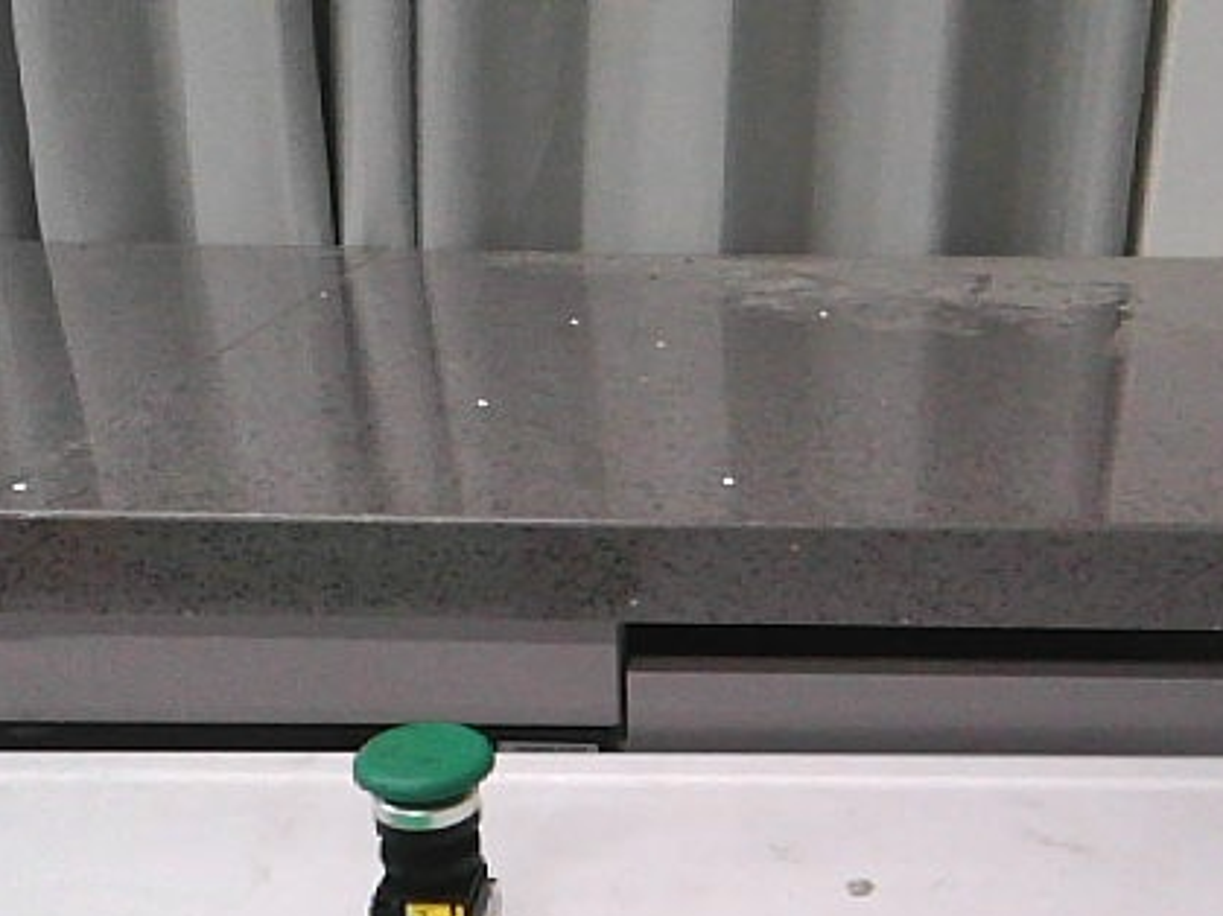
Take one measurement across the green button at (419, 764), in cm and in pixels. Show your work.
Actual span ≈ 3.7 cm
Edge pixels: (354, 764), (491, 764)
Apparent span = 491 - 354 = 137 px
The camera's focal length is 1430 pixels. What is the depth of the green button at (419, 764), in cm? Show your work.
Depth = focal length · actual span / apparent span = 1430 · 3.7 / 137 = 38.6 cm
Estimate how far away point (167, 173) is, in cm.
109.1
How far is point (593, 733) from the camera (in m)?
0.57
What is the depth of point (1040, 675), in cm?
55.5
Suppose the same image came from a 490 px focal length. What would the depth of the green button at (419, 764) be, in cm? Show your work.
Depth = focal length · actual span / apparent span = 490 · 3.7 / 137 = 13.2 cm
